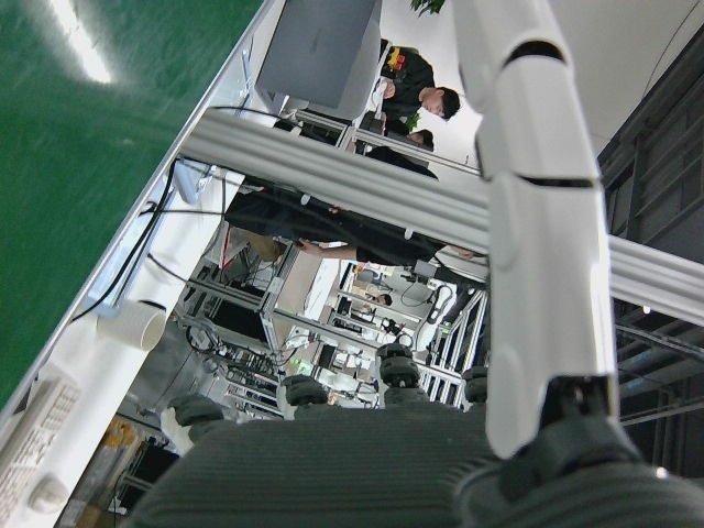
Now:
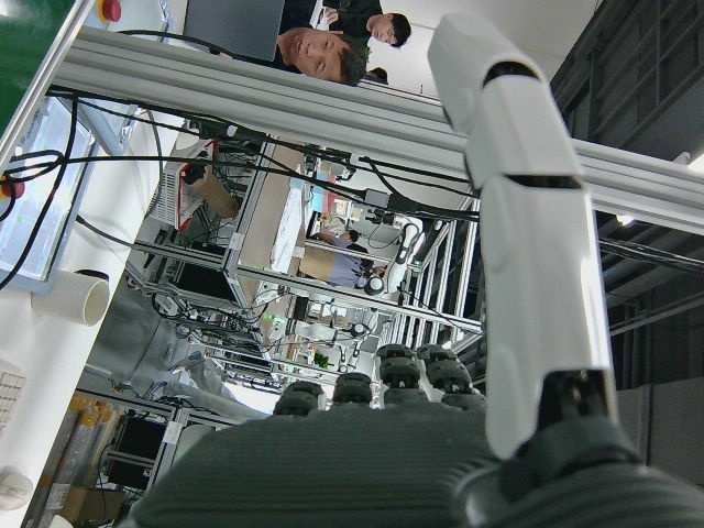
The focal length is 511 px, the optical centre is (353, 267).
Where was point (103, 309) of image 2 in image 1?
[157, 337]
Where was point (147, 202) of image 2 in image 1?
[205, 244]
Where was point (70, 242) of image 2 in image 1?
[138, 274]
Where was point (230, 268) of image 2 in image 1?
[266, 311]
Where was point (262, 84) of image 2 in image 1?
[336, 163]
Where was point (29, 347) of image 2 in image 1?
[88, 364]
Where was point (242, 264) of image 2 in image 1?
[278, 308]
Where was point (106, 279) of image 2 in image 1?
[163, 311]
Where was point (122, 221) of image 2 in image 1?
[182, 259]
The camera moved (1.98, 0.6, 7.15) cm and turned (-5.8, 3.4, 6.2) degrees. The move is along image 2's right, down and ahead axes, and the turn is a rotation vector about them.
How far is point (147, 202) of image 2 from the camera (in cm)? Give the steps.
Same point in image 1: (205, 244)
Lens distortion: small
Without the rotation = (205, 244) rotated by (5.8, -3.4, -6.2) degrees = (166, 209)
Parallax in x = 166 - 147 = 19 px
Pixels from centre = 166 - 353 = -187 px
Depth = (focal length · move right - pixels from centre · move ahead) / parallax = (511 · 1.98 - (-187) · 7.15) / 19 = (1011.78 - (-1337.05)) / 19 = 2348.83 / 19 = 123.6 cm
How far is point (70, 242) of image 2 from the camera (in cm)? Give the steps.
Same point in image 1: (138, 274)
Lens distortion: small
Without the rotation = (138, 274) rotated by (5.8, -3.4, -6.2) degrees = (100, 247)
Parallax in x = 100 - 70 = 30 px
Pixels from centre = 100 - 353 = -253 px
Depth = (focal length · move right - pixels from centre · move ahead) / parallax = (511 · 1.98 - (-253) · 7.15) / 30 = (1011.78 - (-1808.95)) / 30 = 2820.73 / 30 = 94.0 cm
